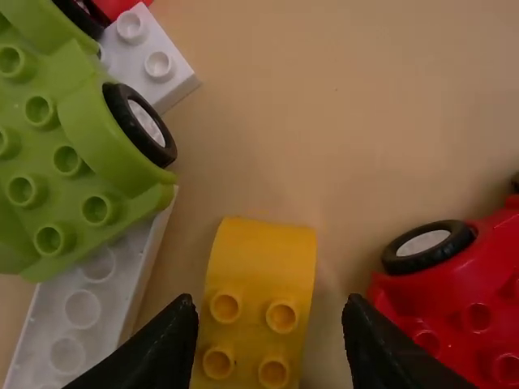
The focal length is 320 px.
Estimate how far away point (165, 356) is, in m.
0.068
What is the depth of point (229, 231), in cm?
10.0
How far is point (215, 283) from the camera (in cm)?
9.2
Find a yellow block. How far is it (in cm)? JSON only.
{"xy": [260, 275], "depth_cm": 9.1}
